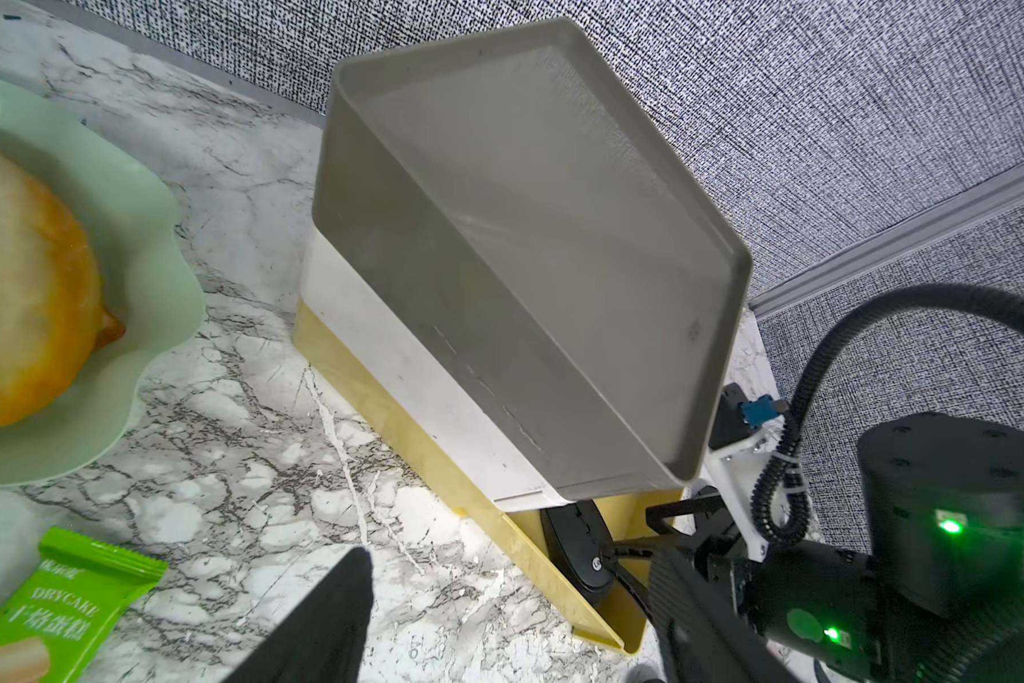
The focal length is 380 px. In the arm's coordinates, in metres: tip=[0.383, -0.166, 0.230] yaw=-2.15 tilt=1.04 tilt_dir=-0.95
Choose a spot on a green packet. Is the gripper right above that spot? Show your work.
Green packet: pixel (55, 634)
Spot straight below the gripper: (331, 553)
Error right in the image ≈ -0.119 m
Error up in the image ≈ -0.031 m
Image right, in the arm's axes = (cos(yaw), sin(yaw)) = (cos(-2.15), sin(-2.15)) = (-0.547, -0.837)
Image up, in the arm's axes = (-sin(yaw), cos(yaw)) = (0.837, -0.547)
Move = error right × image right + error up × image up = -0.119 × (-0.547, -0.837) + (-0.031) × (0.837, -0.547) = (0.039, 0.117) m
Target = tip + move = (0.383, -0.166) + (0.039, 0.117) = (0.422, -0.049) m
Distance to move = √(0.039² + 0.117²) = 0.123 m
Lined up (within 0.02 m)? 0.123 ≥ 0.02, so no
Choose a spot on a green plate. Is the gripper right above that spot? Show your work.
Green plate: pixel (123, 205)
Spot straight below the gripper: (331, 553)
Error right in the image ≈ -0.158 m
Error up in the image ≈ 0.175 m
Image right, in the arm's axes = (cos(yaw), sin(yaw)) = (cos(-2.15), sin(-2.15)) = (-0.547, -0.837)
Image up, in the arm's axes = (-sin(yaw), cos(yaw)) = (0.837, -0.547)
Move = error right × image right + error up × image up = -0.158 × (-0.547, -0.837) + 0.175 × (0.837, -0.547) = (0.233, 0.037) m
Target = tip + move = (0.383, -0.166) + (0.233, 0.037) = (0.616, -0.129) m
Distance to move = √(0.233² + 0.037²) = 0.236 m
Lined up (within 0.02 m)? 0.236 ≥ 0.02, so no
